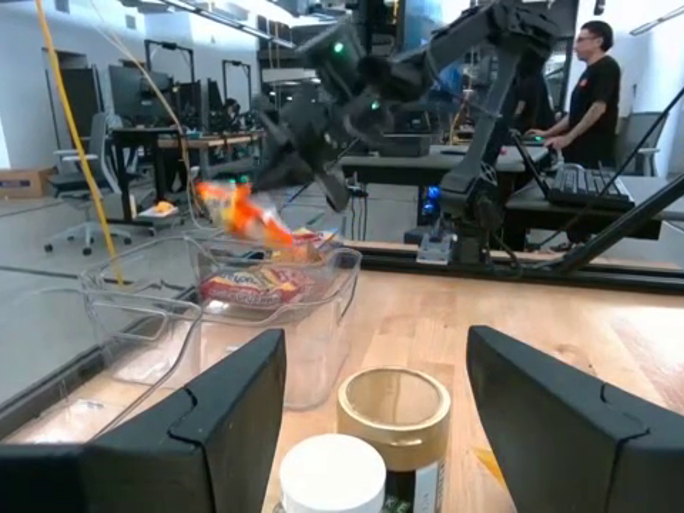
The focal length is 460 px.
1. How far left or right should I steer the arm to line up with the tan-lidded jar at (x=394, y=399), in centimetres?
Right: 2.4 centimetres
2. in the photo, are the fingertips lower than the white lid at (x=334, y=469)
No
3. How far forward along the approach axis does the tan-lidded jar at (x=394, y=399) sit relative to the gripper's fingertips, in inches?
4.5 inches
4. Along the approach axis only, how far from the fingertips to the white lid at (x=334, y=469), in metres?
0.053 metres
